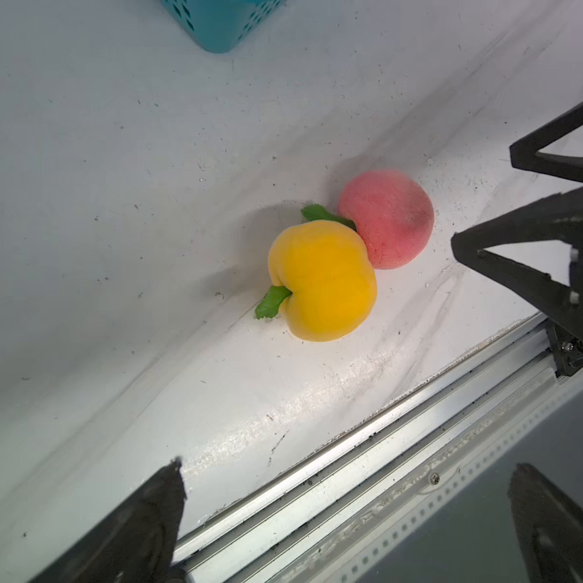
### Pushing the pink peach from its left side in the image, would it travel toward the middle or the edge of the photo?
(A) the middle
(B) the edge
B

### Is the pink peach closer to the image's left edge than to its right edge?
(A) yes
(B) no
B

